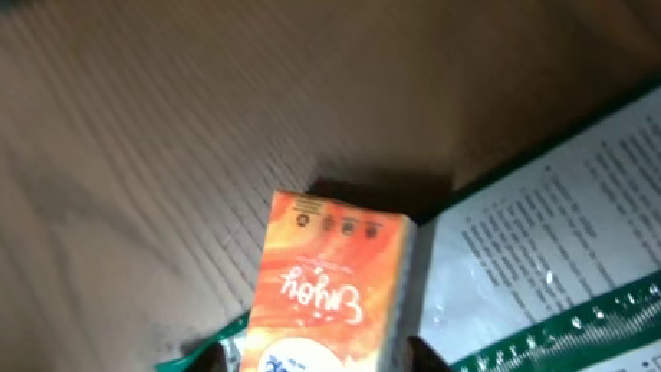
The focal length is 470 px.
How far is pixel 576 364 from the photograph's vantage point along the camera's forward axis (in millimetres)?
162

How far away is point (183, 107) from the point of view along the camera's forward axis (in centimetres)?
21.0

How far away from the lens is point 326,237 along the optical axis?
160mm

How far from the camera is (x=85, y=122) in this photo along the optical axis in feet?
0.734

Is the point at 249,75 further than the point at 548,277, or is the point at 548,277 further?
the point at 249,75

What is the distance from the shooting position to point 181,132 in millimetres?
211

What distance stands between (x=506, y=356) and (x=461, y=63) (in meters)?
0.109

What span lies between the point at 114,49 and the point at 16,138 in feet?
0.243

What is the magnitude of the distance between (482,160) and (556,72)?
4.0cm

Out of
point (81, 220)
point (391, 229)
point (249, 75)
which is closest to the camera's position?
point (391, 229)

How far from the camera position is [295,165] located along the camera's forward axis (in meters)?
0.198

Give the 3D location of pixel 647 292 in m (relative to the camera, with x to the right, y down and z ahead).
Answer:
(0.104, 0.035, 0.157)

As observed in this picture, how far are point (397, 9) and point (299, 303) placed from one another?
119mm

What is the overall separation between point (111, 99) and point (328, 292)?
0.144 m

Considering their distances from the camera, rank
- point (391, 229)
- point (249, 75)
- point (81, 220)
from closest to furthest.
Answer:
point (391, 229) → point (249, 75) → point (81, 220)

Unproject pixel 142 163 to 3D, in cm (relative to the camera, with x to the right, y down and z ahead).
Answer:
(-8.8, -1.1, 21.6)

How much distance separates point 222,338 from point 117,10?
161 mm

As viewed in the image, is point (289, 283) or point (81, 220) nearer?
point (289, 283)

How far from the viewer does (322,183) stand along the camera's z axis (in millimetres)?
195

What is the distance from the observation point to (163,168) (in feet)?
0.700

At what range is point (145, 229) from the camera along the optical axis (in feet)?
0.709

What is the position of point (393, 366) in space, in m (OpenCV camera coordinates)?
(0.023, 0.067, 0.169)

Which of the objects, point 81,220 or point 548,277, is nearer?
point 548,277
